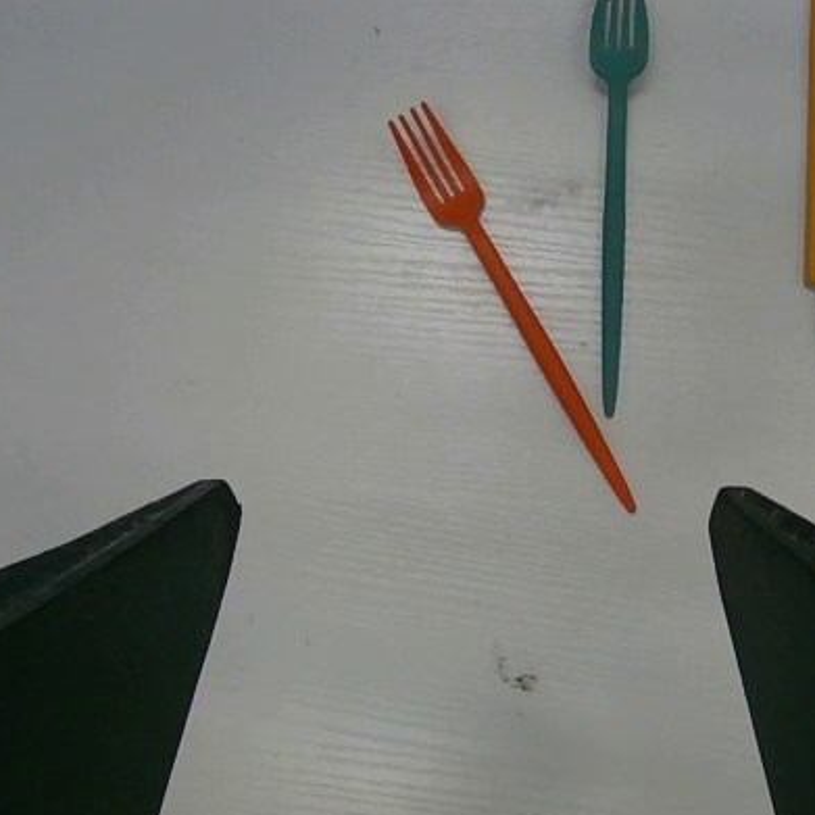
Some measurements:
Dragging the teal fork at (620, 30) to the left in the image: away from the centre or toward the centre?
toward the centre
In a left-right flipped copy of this picture, which side would the teal fork at (620, 30) be on relative to the orange fork at (442, 178), right or left?
left
